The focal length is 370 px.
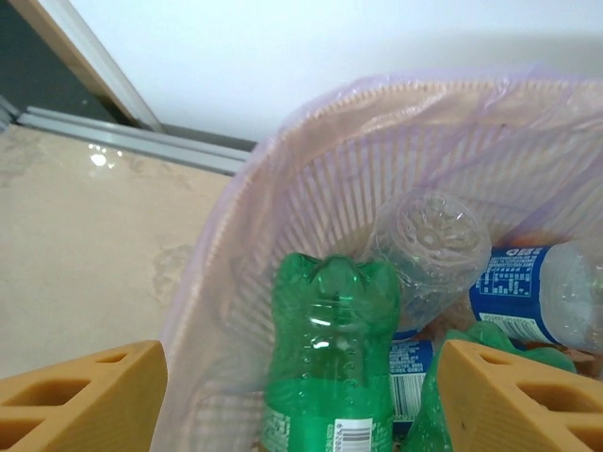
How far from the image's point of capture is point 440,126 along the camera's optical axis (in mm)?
167

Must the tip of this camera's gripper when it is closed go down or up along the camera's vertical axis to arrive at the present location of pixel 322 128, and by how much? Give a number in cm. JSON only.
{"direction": "up", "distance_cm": 7.5}

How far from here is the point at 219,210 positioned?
14.1 centimetres

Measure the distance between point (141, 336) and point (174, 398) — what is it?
37.7cm

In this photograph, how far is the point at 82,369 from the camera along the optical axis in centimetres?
7.4

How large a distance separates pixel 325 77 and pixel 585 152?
1.090ft

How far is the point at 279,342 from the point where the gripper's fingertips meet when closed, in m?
0.080

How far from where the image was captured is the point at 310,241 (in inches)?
8.19

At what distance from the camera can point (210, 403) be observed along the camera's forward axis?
0.442 ft

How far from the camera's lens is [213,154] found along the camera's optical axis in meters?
0.577

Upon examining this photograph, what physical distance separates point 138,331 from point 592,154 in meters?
0.470

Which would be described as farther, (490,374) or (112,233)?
(112,233)

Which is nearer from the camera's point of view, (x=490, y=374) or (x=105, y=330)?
(x=490, y=374)

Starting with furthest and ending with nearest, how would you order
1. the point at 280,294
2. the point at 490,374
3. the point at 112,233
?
1. the point at 112,233
2. the point at 280,294
3. the point at 490,374

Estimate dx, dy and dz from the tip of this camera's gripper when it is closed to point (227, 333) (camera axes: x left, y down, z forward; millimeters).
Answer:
(28, 9, 50)

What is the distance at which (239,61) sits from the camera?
47.8cm

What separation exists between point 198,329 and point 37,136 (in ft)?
2.385

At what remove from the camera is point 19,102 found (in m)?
0.737

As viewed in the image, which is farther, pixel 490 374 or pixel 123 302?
pixel 123 302

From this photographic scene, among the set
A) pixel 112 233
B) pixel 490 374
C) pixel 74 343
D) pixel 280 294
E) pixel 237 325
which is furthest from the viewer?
pixel 112 233

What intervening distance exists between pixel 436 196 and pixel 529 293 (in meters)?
0.071

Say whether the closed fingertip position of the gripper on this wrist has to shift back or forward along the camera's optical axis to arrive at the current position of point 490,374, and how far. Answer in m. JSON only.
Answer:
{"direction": "back", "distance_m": 0.021}

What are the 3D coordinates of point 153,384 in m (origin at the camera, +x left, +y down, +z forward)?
(0.035, 0.039, 0.088)

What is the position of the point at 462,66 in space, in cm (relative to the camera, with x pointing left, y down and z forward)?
(-16.0, -15.5, 36.2)

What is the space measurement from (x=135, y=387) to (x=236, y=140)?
600 mm

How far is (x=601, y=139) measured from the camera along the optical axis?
0.153 m

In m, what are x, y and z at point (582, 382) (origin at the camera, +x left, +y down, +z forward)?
(-0.053, 0.030, 0.069)
